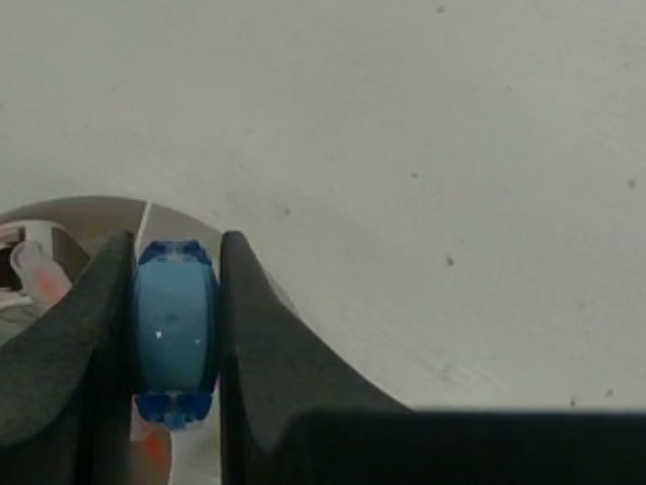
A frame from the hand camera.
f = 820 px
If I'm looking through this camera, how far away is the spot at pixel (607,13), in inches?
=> 14.2
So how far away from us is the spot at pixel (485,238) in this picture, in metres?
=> 0.345
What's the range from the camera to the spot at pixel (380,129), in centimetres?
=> 35.1
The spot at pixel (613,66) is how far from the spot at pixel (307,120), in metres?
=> 0.132
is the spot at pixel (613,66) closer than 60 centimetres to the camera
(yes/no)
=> Yes.
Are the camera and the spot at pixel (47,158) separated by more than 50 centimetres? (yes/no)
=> No.
